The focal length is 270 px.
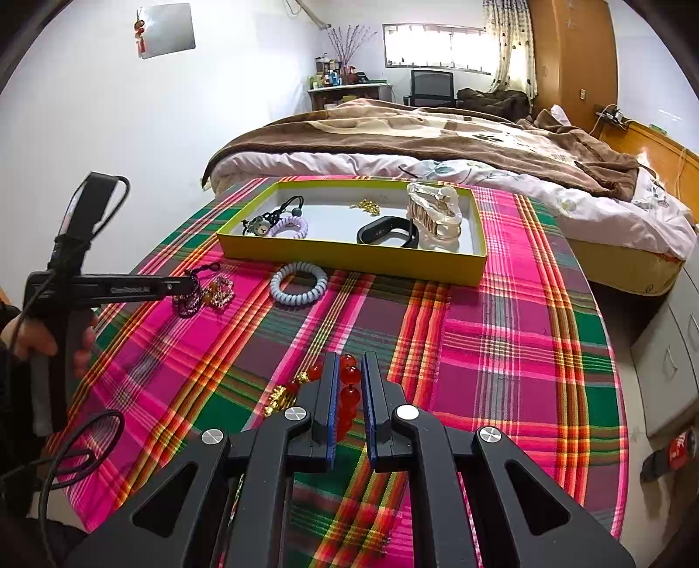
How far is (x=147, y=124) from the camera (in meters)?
0.89

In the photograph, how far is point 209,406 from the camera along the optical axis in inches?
6.35

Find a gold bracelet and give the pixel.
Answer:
(221, 293)

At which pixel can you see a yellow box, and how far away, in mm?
(350,258), 239 mm

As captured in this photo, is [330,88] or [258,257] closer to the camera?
[258,257]

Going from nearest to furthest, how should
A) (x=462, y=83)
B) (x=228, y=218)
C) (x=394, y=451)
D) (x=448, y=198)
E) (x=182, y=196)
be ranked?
(x=394, y=451) < (x=448, y=198) < (x=228, y=218) < (x=182, y=196) < (x=462, y=83)

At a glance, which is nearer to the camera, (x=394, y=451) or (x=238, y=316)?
(x=394, y=451)

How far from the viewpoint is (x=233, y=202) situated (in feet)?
1.38

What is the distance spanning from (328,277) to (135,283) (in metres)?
0.17

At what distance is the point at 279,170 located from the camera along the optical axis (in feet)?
2.42

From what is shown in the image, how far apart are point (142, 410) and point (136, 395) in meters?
0.02

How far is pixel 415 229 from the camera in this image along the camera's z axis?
261 mm

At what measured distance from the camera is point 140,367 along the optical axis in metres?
0.19

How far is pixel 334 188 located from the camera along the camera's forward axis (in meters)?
0.35

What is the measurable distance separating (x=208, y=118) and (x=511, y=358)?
1864 mm

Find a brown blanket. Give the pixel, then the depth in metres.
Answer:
(437,140), 0.772 metres

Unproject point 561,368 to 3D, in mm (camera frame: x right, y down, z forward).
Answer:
(163, 57, 150)

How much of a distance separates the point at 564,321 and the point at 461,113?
1895 mm

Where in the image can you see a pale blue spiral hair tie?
(298, 284)

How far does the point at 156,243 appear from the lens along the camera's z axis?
1.19m

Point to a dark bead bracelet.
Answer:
(188,299)

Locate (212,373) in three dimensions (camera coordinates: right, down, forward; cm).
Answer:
(-10.4, 6.2, 18.2)
